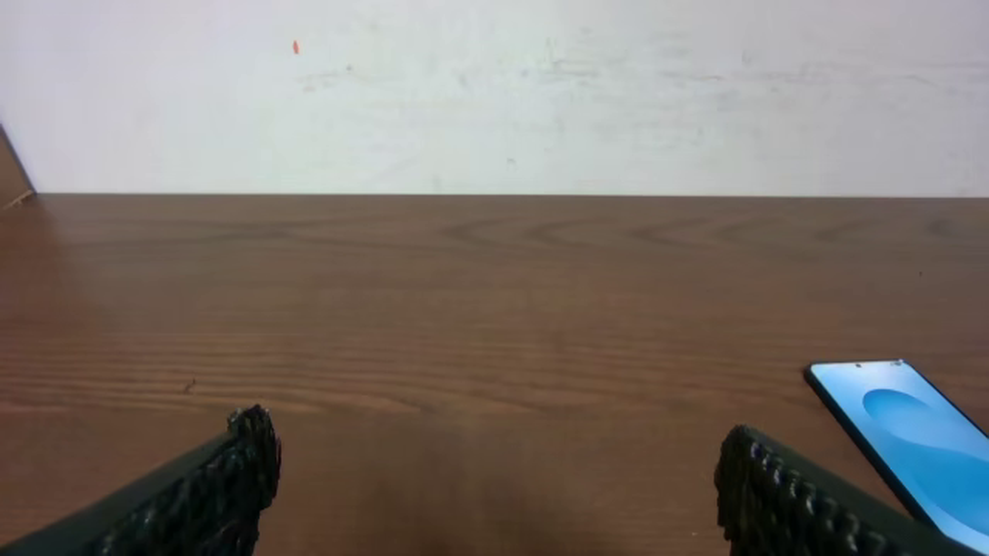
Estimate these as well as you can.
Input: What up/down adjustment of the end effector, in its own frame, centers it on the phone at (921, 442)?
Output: 14 centimeters down
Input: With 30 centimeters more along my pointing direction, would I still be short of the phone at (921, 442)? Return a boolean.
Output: false
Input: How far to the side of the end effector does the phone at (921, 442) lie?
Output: 25 centimeters right
